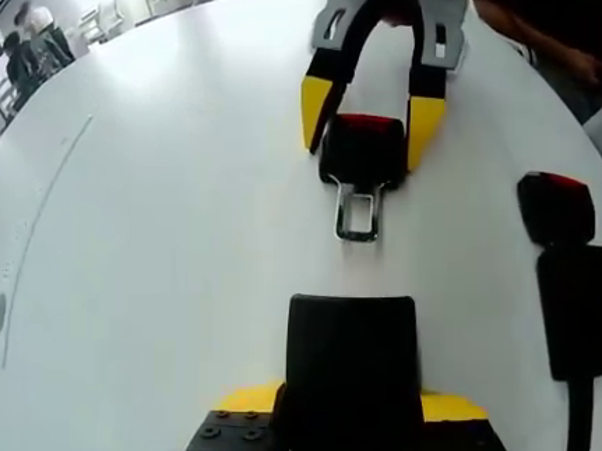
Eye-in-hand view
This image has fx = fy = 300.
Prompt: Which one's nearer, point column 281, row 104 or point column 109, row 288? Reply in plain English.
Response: Point column 281, row 104 and point column 109, row 288 differ in depth, and the closer of them is point column 109, row 288.

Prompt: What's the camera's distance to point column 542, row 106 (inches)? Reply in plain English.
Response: In camera coordinates, point column 542, row 106 has a depth of 8.3 inches.

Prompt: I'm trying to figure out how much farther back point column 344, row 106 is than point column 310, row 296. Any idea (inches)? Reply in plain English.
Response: How much farther point column 344, row 106 is than point column 310, row 296 from the camera: 4.3 inches.

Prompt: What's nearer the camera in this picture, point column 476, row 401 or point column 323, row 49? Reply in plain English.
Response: Of point column 476, row 401 and point column 323, row 49, the shallower in depth is point column 476, row 401.

